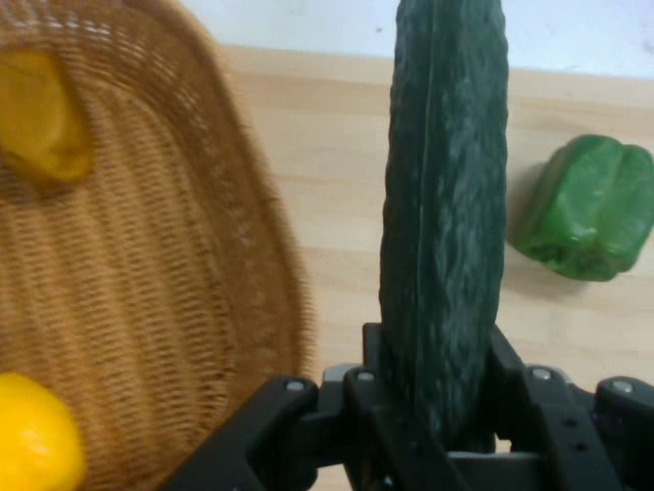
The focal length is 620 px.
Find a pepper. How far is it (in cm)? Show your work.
Position in the image: (591, 209)
Edge pixels: (559, 274), (624, 144)
Span in the image = sqrt((624 - 559)**2 + (274 - 144)**2) = 145 px
Real span ~ 8.6 cm
Distance from the camera = focal length * real span / span in the image = 620 * 8.6 / 145 = 36.8 cm
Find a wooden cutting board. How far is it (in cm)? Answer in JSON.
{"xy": [327, 154], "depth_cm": 41.3}
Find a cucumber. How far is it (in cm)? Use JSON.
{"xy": [445, 205], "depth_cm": 14.1}
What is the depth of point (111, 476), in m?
0.360
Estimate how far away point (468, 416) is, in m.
0.143
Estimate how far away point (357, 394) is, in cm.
12.7
